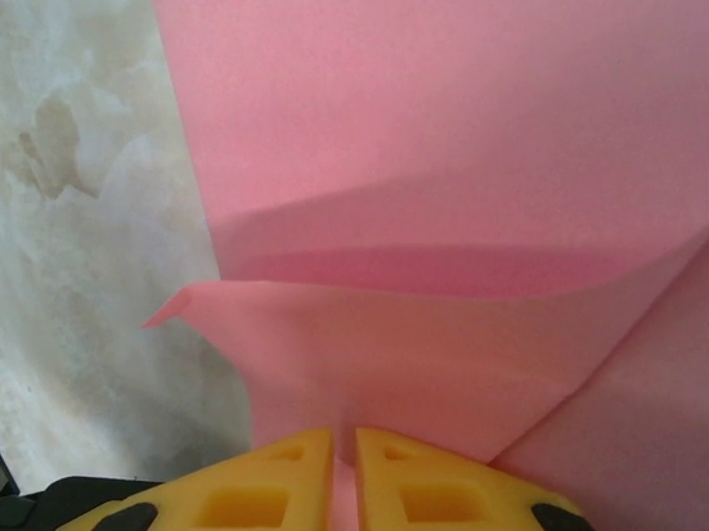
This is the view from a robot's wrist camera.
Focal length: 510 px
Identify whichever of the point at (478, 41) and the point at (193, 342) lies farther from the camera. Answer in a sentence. Depth comparison of the point at (478, 41) and the point at (193, 342): the farther is the point at (193, 342).
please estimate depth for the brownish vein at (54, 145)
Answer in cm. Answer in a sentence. By my estimate, the brownish vein at (54, 145) is 13.8 cm from the camera.
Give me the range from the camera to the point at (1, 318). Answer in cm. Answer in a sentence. The point at (1, 318) lies at roughly 21.0 cm from the camera.
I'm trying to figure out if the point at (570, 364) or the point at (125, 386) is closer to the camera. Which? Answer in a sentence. Comparing the point at (570, 364) with the point at (125, 386), the nearer to the camera is the point at (570, 364).
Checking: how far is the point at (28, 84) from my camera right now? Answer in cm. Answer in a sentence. The estimated depth of the point at (28, 84) from the camera is 13.8 cm.
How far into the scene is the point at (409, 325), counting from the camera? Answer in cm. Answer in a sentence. The scene depth at the point at (409, 325) is 7.8 cm.
